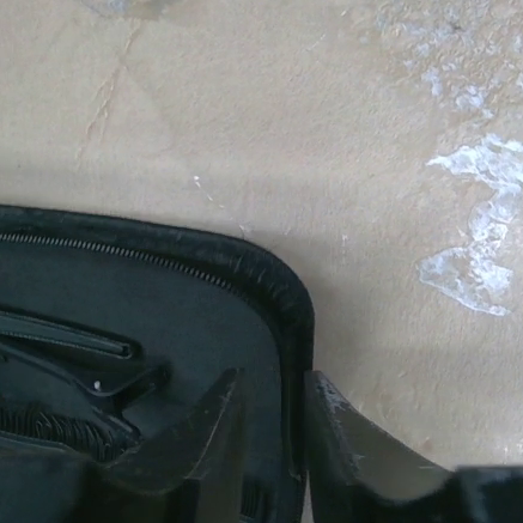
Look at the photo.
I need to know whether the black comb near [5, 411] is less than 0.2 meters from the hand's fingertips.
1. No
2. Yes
2
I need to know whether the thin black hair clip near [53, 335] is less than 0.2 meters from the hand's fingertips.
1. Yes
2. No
1
